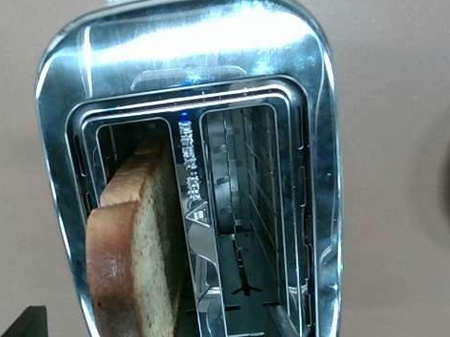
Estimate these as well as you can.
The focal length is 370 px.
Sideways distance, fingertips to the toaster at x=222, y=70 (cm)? Right: 3.0 centimetres.
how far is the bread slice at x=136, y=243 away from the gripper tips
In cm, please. 3.3 centimetres.
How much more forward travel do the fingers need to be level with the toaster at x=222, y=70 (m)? 0.015 metres.
